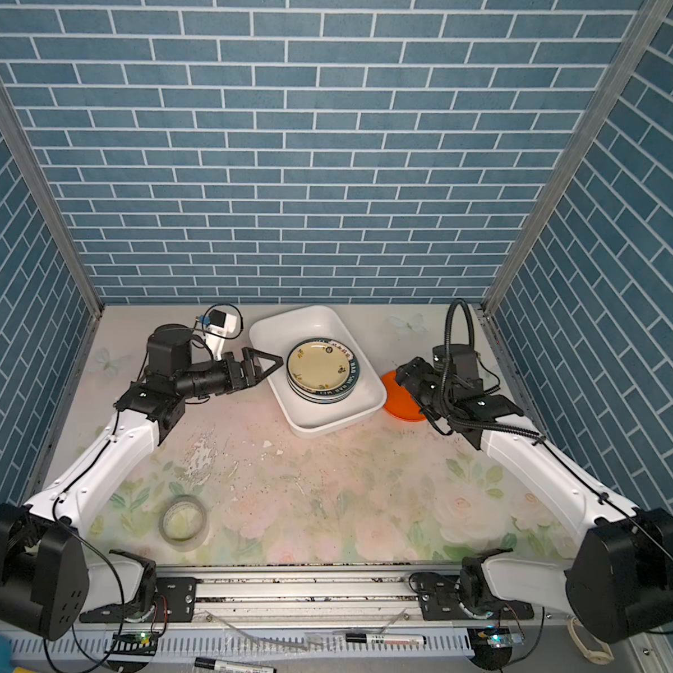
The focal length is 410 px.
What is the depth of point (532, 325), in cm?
108.5
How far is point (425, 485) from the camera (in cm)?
89.6
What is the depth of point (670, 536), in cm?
41.7
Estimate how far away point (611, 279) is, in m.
0.827
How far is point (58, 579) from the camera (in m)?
0.406
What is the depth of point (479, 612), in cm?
70.5
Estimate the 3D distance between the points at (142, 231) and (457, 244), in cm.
84.6
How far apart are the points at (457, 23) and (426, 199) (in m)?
0.357
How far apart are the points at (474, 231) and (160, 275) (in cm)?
87.5
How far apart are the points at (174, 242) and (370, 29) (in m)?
0.652
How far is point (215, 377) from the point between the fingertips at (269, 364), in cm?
11.9
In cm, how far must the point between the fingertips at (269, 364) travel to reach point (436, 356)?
29.1
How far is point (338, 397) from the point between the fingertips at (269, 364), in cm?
30.0
